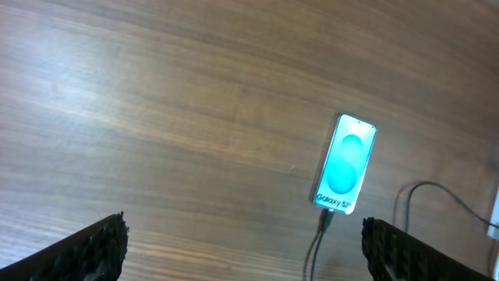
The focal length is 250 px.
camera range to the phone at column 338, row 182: 38.8 centimeters.
